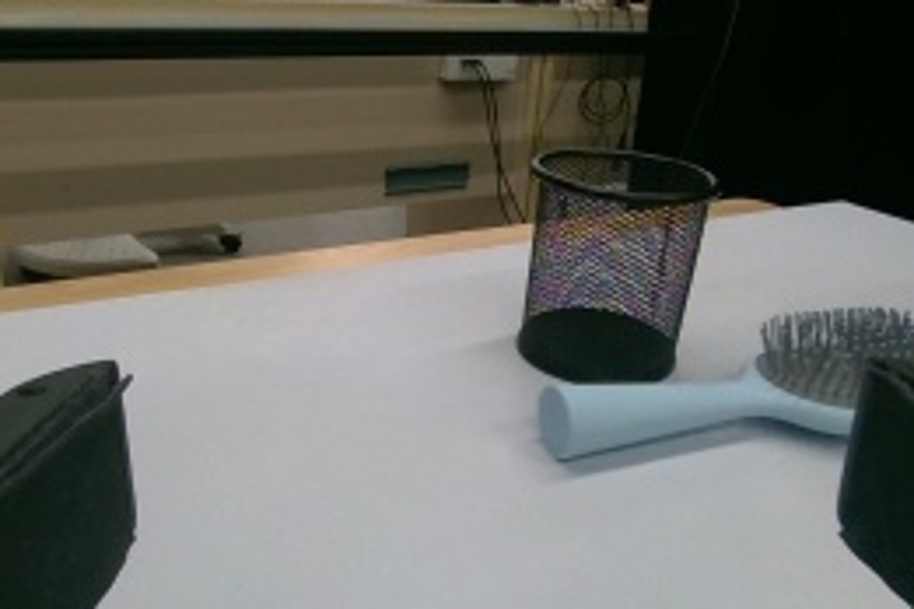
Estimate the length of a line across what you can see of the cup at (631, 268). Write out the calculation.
Actual size: about 7.6 cm
Edges: (529, 260), (689, 273)
Size in pixels = sqrt((689 - 529)^2 + (273 - 260)^2) = 161 px
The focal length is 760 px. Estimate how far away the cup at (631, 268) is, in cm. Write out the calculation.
Depth = focal length * actual size / size in pixels = 760 * 7.6 / 161 = 35.9 cm
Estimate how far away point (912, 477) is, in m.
0.081
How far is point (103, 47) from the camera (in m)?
1.030
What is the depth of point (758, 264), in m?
0.545
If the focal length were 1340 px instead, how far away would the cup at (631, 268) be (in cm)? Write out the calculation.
Depth = focal length * actual size / size in pixels = 1340 * 7.6 / 161 = 63.3 cm
